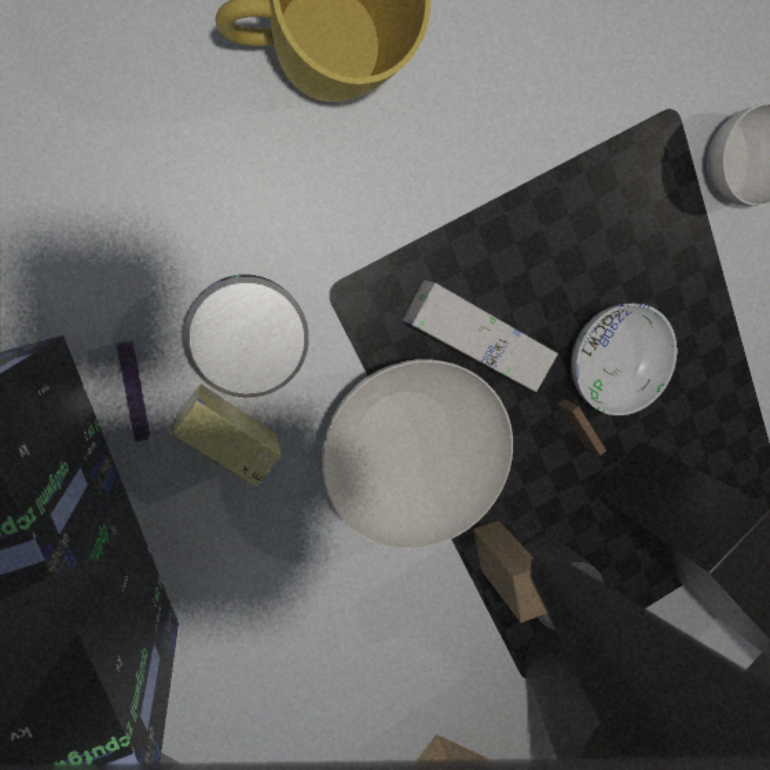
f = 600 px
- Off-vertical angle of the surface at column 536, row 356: 90°
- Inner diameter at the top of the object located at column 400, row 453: 15 centimeters
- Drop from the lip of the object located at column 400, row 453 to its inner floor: 5 centimeters
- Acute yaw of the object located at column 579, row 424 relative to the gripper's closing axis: 54°
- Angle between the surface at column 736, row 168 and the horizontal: 0°
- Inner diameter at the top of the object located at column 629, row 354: 9 centimeters
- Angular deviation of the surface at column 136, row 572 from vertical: 0°
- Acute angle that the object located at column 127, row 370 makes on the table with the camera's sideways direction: 86°
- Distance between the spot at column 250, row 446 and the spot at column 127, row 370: 10 centimeters
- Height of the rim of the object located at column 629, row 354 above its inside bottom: 2 centimeters
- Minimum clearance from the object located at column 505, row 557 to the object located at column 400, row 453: 4 centimeters
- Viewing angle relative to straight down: 20°
